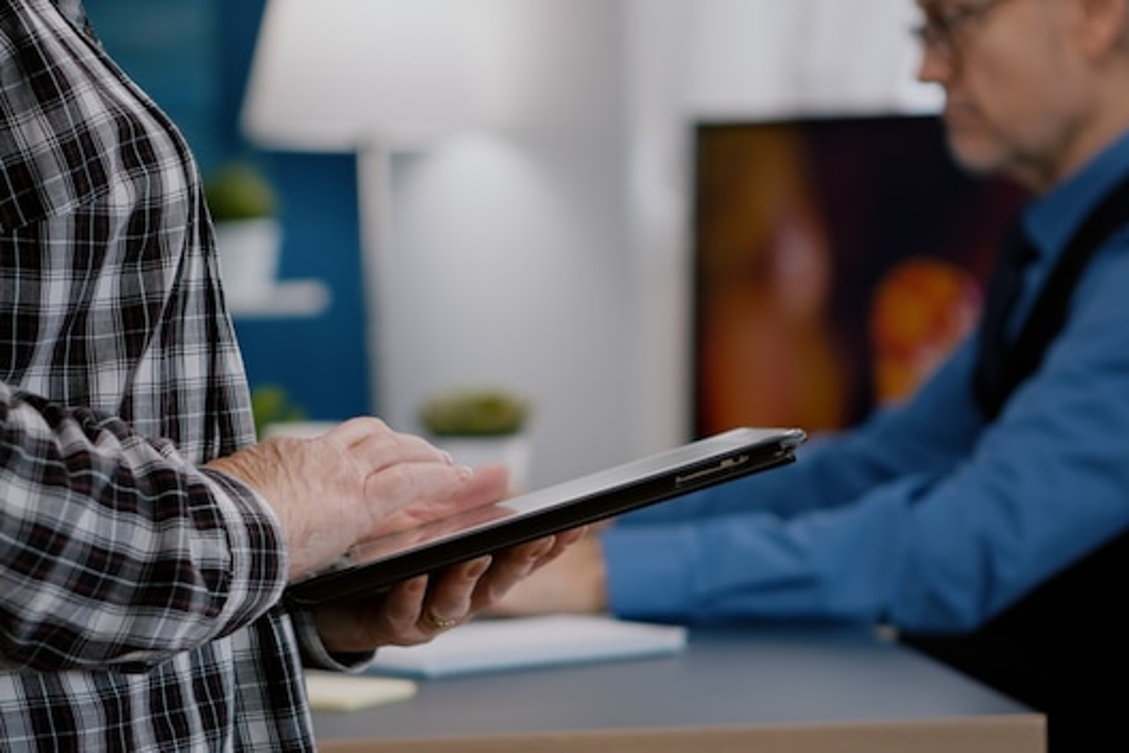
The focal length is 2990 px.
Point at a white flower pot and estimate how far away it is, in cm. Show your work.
Location: (249, 262)
Endpoints: (244, 313), (249, 221)
Size in the image = sqrt((249 - 244)^2 + (313 - 221)^2) = 92 px
Real size ≈ 13.7 cm
Depth = focal length * real size / size in the image = 2990 * 13.7 / 92 = 445.2 cm
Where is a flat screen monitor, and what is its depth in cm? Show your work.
Location: (830, 266)
Endpoints: (693, 428), (941, 129)
Size in the image = sqrt((941 - 693)^2 + (428 - 129)^2) = 388 px
Real size ≈ 58.8 cm
Depth = focal length * real size / size in the image = 2990 * 58.8 / 388 = 453.1 cm
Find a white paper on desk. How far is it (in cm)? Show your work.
Location: (529, 644)
Endpoints: (370, 664), (685, 632)
Size in the image = sqrt((685 - 370)^2 + (664 - 632)^2) = 317 px
Real size ≈ 25.1 cm
Depth = focal length * real size / size in the image = 2990 * 25.1 / 317 = 236.7 cm
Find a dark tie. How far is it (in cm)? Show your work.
Location: (999, 319)
Endpoints: (986, 411), (1018, 223)
Size in the image = sqrt((1018 - 986)^2 + (411 - 223)^2) = 191 px
Real size ≈ 18.9 cm
Depth = focal length * real size / size in the image = 2990 * 18.9 / 191 = 295.9 cm
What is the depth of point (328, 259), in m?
4.84
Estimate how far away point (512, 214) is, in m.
4.75
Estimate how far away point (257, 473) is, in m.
1.81
